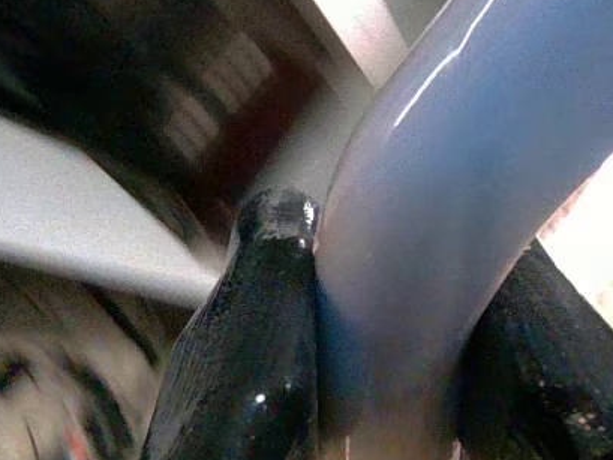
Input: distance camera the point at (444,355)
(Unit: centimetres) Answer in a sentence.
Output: The camera is separated from the point at (444,355) by 6.8 cm.
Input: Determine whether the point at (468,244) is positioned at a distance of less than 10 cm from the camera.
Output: Yes
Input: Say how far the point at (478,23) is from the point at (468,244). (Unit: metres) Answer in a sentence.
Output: The estimated distance from the point at (468,244) to the point at (478,23) is 0.022 m.
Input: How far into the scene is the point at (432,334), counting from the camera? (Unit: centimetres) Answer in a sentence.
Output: Measured from the camera, the point at (432,334) is 6.6 cm away.
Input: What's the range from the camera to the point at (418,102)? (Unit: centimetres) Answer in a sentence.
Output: The camera is separated from the point at (418,102) by 6.0 cm.
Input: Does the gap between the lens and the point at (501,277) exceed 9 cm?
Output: No
